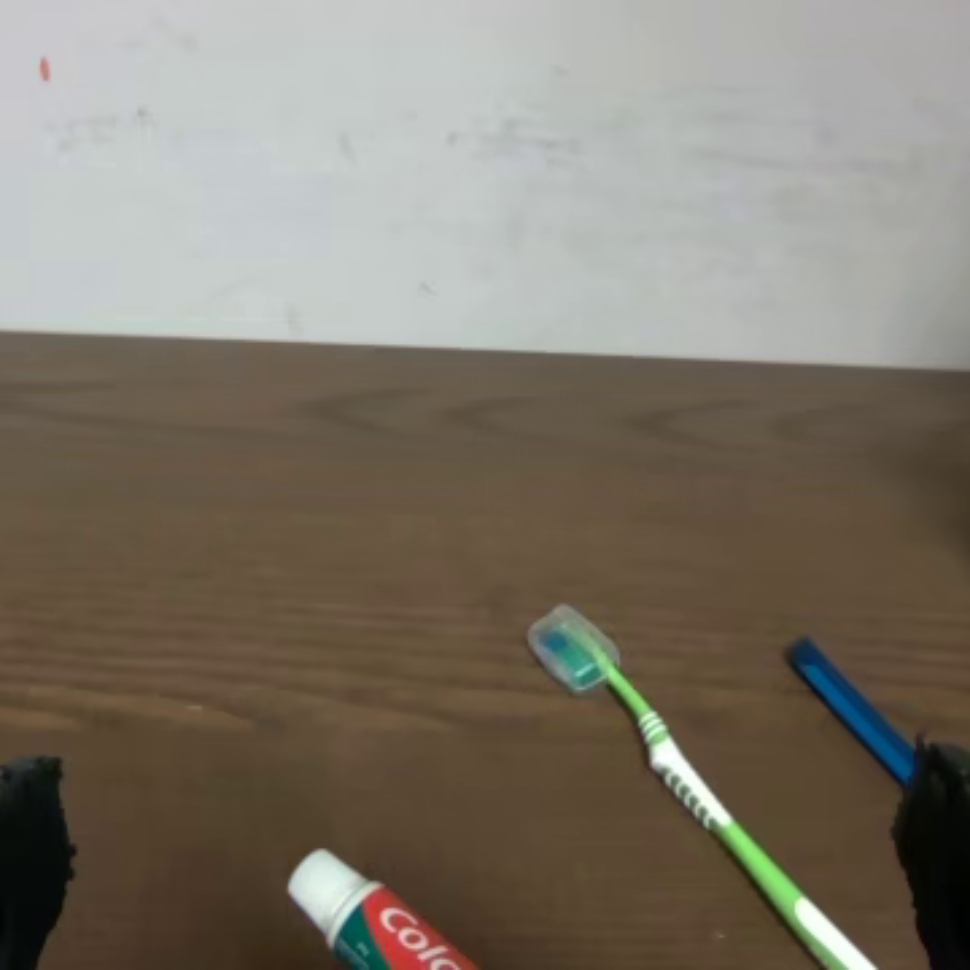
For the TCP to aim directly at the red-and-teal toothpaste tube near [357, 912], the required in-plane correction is 0.029 m to the left and 0.135 m down.
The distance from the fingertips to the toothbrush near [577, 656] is 0.257 m.
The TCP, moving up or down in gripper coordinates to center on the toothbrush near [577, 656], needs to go 0.140 m down.
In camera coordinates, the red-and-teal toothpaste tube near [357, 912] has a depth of 0.236 m.
